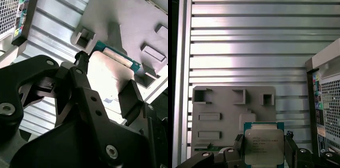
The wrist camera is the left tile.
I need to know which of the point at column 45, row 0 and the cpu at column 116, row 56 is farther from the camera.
the point at column 45, row 0
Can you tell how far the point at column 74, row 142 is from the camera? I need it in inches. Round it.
3 inches
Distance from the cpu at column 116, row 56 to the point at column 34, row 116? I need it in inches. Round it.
18 inches
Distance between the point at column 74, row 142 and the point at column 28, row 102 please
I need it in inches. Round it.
2 inches
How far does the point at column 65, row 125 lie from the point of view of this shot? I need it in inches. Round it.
3 inches
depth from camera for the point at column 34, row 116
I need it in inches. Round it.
21 inches
